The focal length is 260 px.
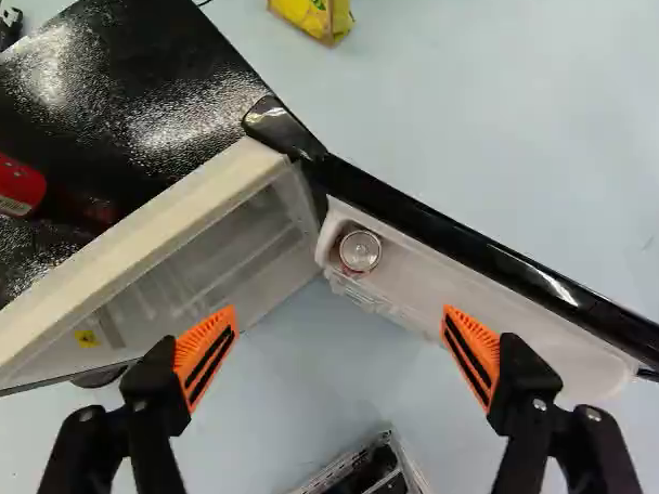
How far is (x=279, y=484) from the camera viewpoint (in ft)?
2.857

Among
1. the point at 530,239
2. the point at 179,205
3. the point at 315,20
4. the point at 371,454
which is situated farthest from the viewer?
the point at 315,20

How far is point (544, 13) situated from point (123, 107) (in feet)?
6.552

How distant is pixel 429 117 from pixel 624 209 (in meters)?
0.943

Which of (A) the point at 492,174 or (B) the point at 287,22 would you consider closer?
(A) the point at 492,174

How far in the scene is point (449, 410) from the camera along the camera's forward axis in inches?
35.40

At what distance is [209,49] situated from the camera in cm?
32.2

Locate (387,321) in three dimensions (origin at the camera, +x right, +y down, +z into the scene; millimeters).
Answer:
(224, 286, 983)

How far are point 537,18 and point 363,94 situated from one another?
3.370 feet

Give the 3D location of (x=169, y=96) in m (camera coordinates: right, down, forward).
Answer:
(-0.186, -0.175, 0.310)

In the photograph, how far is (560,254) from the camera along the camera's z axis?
1.031m

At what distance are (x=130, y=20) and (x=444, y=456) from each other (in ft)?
4.366

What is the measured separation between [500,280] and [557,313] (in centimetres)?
6.6

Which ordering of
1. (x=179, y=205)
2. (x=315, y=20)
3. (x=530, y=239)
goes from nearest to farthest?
(x=179, y=205) < (x=530, y=239) < (x=315, y=20)

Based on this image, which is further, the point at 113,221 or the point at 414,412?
the point at 414,412

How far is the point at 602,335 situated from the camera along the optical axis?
24.3 centimetres

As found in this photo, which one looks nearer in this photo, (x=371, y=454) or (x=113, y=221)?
(x=113, y=221)

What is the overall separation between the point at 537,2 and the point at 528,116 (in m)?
0.727

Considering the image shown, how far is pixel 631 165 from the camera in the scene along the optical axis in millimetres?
1115

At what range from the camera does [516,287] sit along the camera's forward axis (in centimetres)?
25.7

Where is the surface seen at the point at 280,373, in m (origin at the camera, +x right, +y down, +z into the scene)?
(-0.182, 0.470, 0.954)

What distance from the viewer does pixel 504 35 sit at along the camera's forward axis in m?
1.286

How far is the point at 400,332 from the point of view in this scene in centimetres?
97.1
